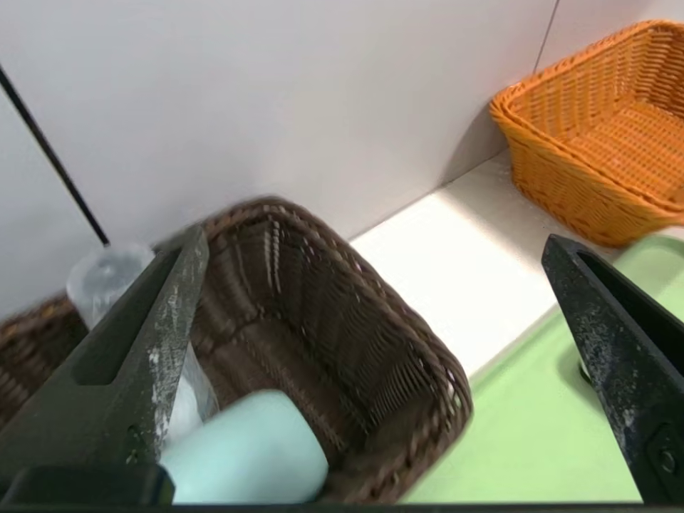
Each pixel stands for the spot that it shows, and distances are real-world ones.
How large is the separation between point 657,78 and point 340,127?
433 millimetres

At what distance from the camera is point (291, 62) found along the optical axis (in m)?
0.27

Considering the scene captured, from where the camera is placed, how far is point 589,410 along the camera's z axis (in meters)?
0.32

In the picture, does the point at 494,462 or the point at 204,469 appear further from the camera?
the point at 494,462

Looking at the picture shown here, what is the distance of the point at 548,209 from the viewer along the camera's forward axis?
0.44 m

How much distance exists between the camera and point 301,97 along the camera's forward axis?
0.29 m

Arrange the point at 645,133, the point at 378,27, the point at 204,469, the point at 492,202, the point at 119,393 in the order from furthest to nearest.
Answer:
the point at 645,133
the point at 492,202
the point at 378,27
the point at 204,469
the point at 119,393

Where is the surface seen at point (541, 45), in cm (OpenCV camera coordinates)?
(18.5, -19.7, 42.7)

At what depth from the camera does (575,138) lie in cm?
50.5

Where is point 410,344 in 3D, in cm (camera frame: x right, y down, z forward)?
(3.7, 4.8, 25.2)

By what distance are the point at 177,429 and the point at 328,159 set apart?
0.682 ft

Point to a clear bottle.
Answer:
[105, 276]

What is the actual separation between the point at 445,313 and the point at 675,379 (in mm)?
309

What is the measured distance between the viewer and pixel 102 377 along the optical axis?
7.5 cm

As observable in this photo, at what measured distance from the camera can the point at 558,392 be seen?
1.084 feet

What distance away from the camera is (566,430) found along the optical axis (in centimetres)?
31.4

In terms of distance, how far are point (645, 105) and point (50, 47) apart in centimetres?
60.3

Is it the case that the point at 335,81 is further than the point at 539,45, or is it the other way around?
the point at 539,45
